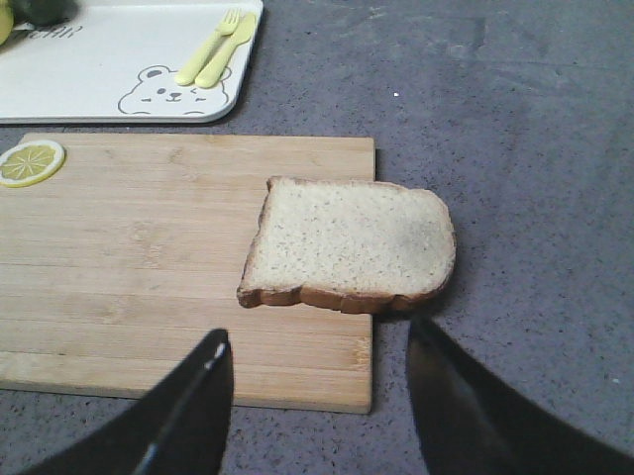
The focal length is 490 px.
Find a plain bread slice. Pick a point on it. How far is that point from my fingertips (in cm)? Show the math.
Where the fingertips would meet: pixel (326, 359), depth ≈ 11.7 cm
Plain bread slice: pixel (349, 244), depth ≈ 33.4 cm
Ahead = object depth - fingertip depth = 33.4 - 11.7 = 21.7 cm
Right of the fingertips ≈ 2.1 cm
Down from the fingertips ≈ -1.9 cm
Total distance = sqrt(ahead^2 + right^2 + down^2) = sqrt(21.7^2 + 2.1^2 + (-1.9)^2) = 21.9 cm
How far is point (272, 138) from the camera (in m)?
0.440
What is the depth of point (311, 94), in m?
0.514
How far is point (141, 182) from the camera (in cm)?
41.2
